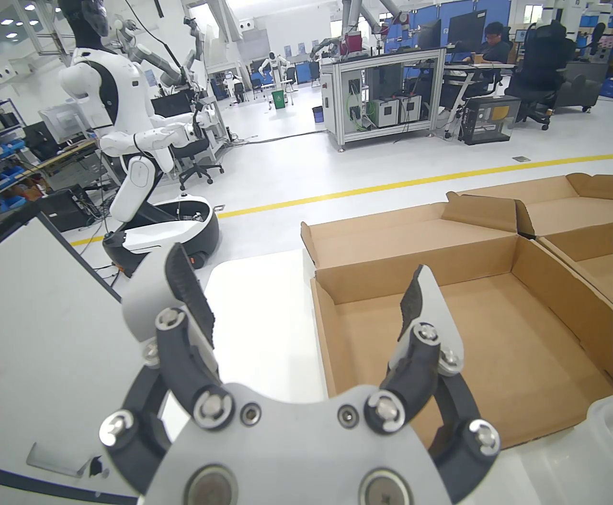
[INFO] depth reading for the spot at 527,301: 302 mm.
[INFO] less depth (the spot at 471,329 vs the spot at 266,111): The spot at 471,329.
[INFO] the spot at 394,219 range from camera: 551 mm.
